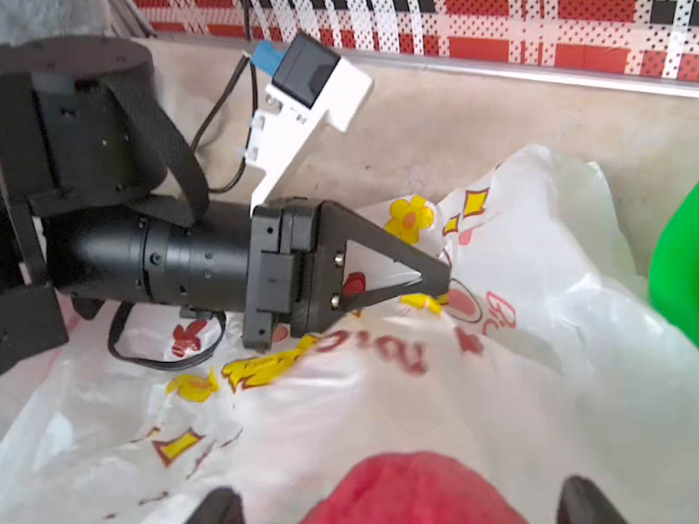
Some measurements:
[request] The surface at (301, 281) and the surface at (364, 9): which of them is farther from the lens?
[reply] the surface at (364, 9)
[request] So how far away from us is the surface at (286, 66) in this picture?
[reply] 26.0 cm
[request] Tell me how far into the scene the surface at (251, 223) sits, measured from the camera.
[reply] 26.6 cm
